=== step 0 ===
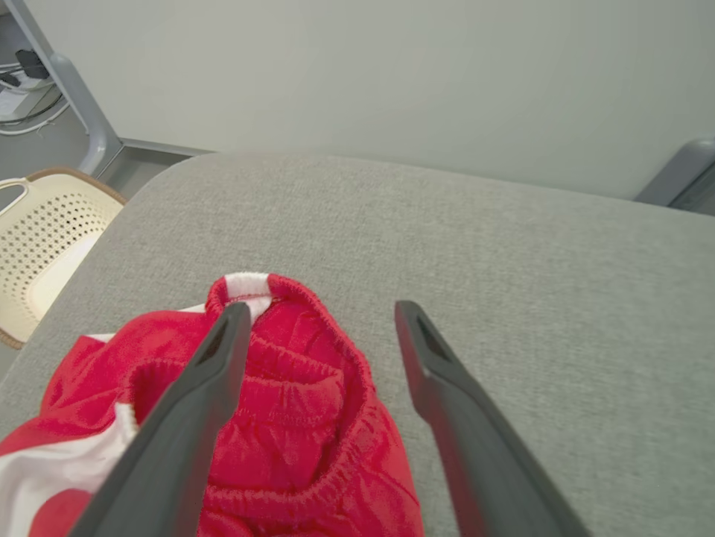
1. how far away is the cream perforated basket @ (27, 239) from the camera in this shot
Looking through the camera, the cream perforated basket @ (27, 239) is about 59.4cm away.
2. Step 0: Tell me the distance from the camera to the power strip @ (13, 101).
As far as I can tell, the power strip @ (13, 101) is 87.6cm from the camera.
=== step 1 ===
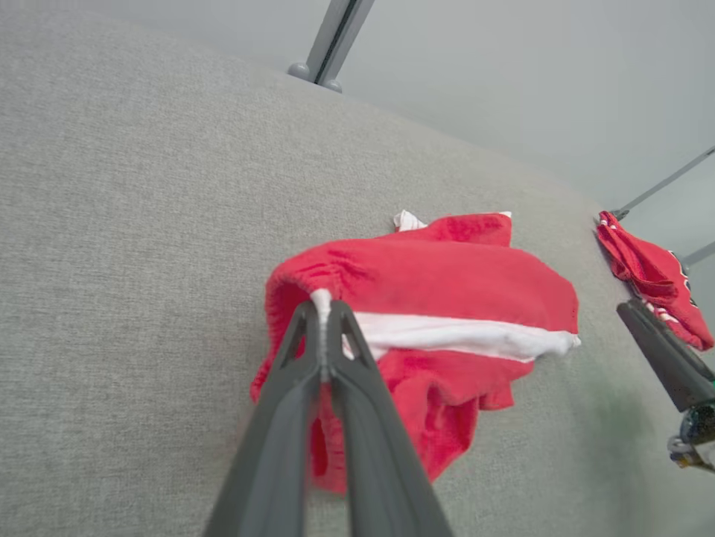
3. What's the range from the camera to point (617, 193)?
The depth of point (617, 193) is 115.2cm.
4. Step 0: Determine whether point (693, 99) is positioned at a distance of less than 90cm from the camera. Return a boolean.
true
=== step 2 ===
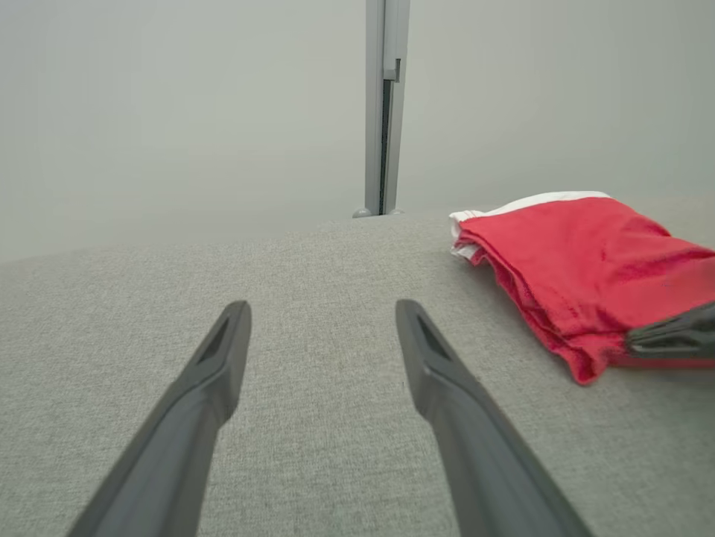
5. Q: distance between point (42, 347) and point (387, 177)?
As the crow flies, point (42, 347) to point (387, 177) is 63.0cm.
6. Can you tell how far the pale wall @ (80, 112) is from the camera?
The depth of the pale wall @ (80, 112) is 58.9cm.
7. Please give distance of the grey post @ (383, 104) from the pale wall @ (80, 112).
Taking depth into account, the grey post @ (383, 104) and the pale wall @ (80, 112) are 52.9cm apart.
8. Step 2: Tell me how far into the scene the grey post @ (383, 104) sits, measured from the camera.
Looking through the camera, the grey post @ (383, 104) is about 68.1cm away.
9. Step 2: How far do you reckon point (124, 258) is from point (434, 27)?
A straight line from point (124, 258) to point (434, 27) would be 58.9cm long.
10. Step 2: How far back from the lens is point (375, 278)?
Measured from the camera, point (375, 278) is 30.4cm away.
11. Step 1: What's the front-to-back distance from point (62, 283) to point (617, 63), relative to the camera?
The depth gap between point (62, 283) and the farther point (617, 63) is 62.2cm.
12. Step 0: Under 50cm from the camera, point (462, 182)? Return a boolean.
true
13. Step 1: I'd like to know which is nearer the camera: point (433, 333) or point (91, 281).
Of point (91, 281) and point (433, 333), the one nearer the lens is point (433, 333).
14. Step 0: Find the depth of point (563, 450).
The distance from the camera to point (563, 450) is 15.7cm.
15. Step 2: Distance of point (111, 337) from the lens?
The estimated depth of point (111, 337) from the camera is 24.6cm.
